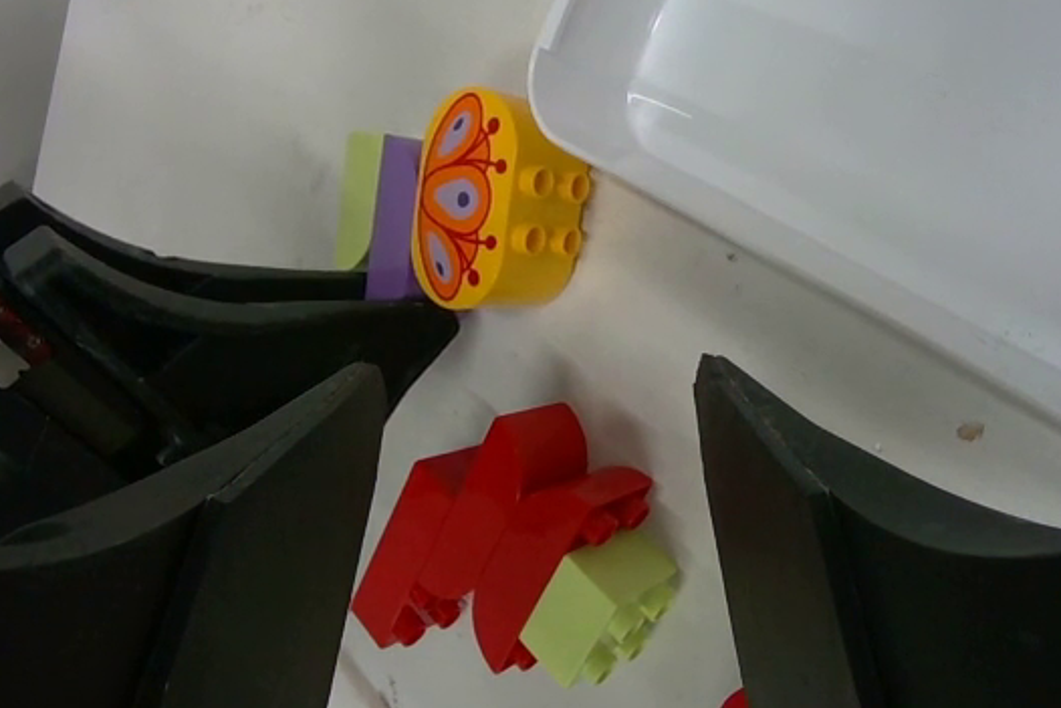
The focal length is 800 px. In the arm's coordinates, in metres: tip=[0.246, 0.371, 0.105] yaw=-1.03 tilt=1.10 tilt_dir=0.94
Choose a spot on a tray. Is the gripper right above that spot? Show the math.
Tray: pixel (882, 27)
Going straight down, the gripper lands at: (730, 364)
Offset right in the image ≈ 0.045 m
Offset up in the image ≈ 0.079 m
Image right, in the arm's axes = (cos(yaw), sin(yaw)) = (cos(-1.03), sin(-1.03)) = (0.515, -0.857)
Image up, in the arm's axes = (-sin(yaw), cos(yaw)) = (0.857, 0.515)
Move = offset right × image right + offset up × image up = 0.045 × (0.515, -0.857) + 0.079 × (0.857, 0.515) = (0.091, 0.002) m
Target = tip + move = (0.246, 0.371) + (0.091, 0.002) = (0.337, 0.373) m
Length of the move = √(0.091² + 0.002²) = 0.091 m
Lined up (within 0.02 m)? 0.091 ≥ 0.02, so no
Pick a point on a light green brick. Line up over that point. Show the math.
Light green brick: pixel (600, 606)
Going straight down, the gripper lands at: (730, 364)
Offset right in the image ≈ -0.024 m
Offset up in the image ≈ -0.060 m
Image right, in the arm's axes = (cos(yaw), sin(yaw)) = (cos(-1.03), sin(-1.03)) = (0.515, -0.857)
Image up, in the arm's axes = (-sin(yaw), cos(yaw)) = (0.857, 0.515)
Move = offset right × image right + offset up × image up = -0.024 × (0.515, -0.857) + (-0.060) × (0.857, 0.515) = (-0.064, -0.010) m
Target = tip + move = (0.246, 0.371) + (-0.064, -0.010) = (0.182, 0.361) m
Length of the move = √((-0.064)² + (-0.010)²) = 0.065 m
Lined up before the move (within 0.02 m)? 0.065 ≥ 0.02, so no
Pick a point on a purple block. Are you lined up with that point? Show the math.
Purple block: pixel (390, 273)
Going straight down, the gripper lands at: (730, 364)
Offset right in the image ≈ -0.097 m
Offset up in the image ≈ 0.028 m
Image right, in the arm's axes = (cos(yaw), sin(yaw)) = (cos(-1.03), sin(-1.03)) = (0.515, -0.857)
Image up, in the arm's axes = (-sin(yaw), cos(yaw)) = (0.857, 0.515)
Move = offset right × image right + offset up × image up = -0.097 × (0.515, -0.857) + 0.028 × (0.857, 0.515) = (-0.026, 0.098) m
Target = tip + move = (0.246, 0.371) + (-0.026, 0.098) = (0.220, 0.469) m
Length of the move = √((-0.026)² + 0.098²) = 0.101 m
Lined up (within 0.02 m)? 0.101 ≥ 0.02, so no
